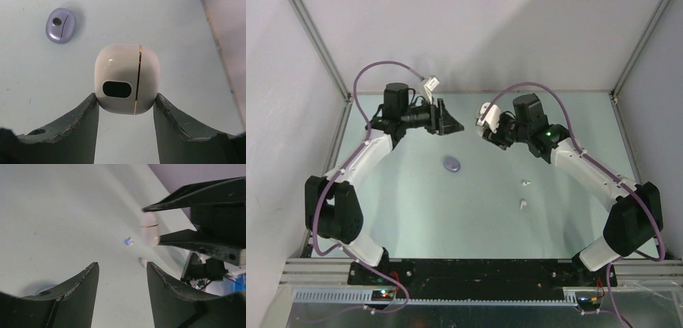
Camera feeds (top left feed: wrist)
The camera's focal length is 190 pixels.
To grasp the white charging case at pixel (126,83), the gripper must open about 0.042 m.
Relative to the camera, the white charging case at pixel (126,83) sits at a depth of 0.120 m.
